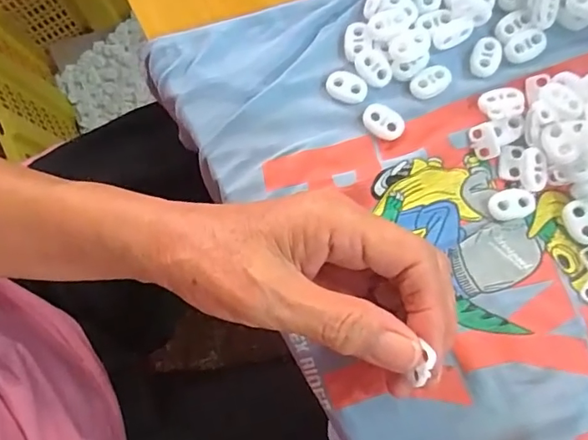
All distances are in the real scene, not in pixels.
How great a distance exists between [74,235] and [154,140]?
21.6 centimetres

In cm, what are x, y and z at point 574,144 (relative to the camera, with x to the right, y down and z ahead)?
(13.7, -3.7, 26.3)

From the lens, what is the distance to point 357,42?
0.954 feet

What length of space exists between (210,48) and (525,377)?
240 mm

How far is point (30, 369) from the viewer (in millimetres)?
310

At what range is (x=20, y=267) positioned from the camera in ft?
0.91

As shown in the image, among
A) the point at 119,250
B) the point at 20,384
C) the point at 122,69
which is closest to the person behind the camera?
the point at 119,250

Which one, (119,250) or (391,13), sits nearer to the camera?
(119,250)

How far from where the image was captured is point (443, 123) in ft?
0.93

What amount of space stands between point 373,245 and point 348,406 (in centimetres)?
9.8

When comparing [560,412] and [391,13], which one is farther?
[391,13]

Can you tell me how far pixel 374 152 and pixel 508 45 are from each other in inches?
3.61

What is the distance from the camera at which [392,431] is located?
0.849 ft

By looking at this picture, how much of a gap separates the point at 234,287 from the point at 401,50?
0.16 m

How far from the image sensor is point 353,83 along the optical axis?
0.937 ft

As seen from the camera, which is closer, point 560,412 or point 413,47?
point 560,412

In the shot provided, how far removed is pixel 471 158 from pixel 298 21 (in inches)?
4.85

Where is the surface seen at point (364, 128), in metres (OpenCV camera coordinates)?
(0.038, -0.049, 0.286)

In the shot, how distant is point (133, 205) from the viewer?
0.806 feet

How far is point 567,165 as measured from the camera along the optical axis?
0.871ft

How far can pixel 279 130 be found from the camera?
11.39 inches

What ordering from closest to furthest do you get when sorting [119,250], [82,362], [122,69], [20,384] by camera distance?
[119,250] < [20,384] < [82,362] < [122,69]

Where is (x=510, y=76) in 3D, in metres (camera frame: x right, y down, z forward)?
(0.116, -0.077, 0.288)
